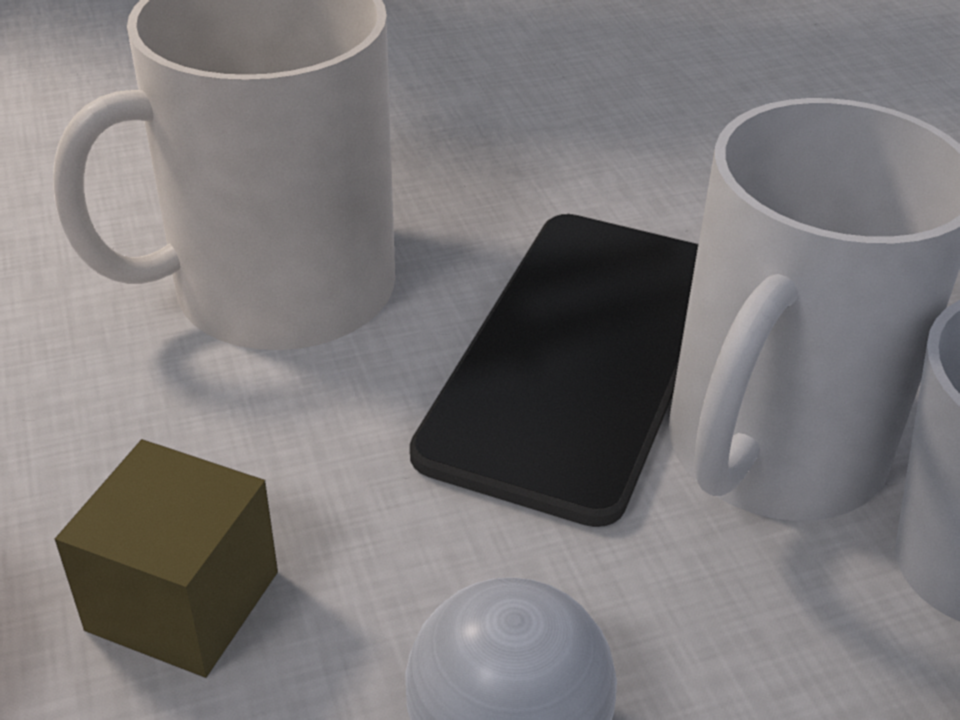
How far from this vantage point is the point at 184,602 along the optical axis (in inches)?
13.07

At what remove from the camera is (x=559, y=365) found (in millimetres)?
445

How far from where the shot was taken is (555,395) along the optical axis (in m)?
0.434

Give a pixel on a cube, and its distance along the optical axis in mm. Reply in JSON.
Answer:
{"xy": [170, 556], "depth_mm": 334}

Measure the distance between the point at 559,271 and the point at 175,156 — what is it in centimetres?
15.5

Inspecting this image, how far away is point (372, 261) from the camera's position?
46.0cm

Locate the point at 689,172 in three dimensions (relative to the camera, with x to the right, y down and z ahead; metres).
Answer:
(0.094, -0.084, 0.557)

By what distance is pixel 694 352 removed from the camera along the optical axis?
393mm

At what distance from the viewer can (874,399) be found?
14.57 inches

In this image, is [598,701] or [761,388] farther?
[761,388]

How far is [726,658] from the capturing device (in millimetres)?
363

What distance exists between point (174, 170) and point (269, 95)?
0.052 meters

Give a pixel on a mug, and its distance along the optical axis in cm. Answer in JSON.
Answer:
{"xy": [824, 297], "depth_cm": 34.3}

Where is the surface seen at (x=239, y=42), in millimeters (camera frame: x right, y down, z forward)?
(-91, -120, 466)

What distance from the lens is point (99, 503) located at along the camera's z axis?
34.8 cm

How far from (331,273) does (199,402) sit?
6.6cm

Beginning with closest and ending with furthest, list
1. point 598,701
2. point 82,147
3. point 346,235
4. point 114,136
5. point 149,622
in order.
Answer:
point 598,701, point 149,622, point 82,147, point 346,235, point 114,136

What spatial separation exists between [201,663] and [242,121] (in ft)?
0.554

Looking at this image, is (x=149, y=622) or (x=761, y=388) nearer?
(x=149, y=622)
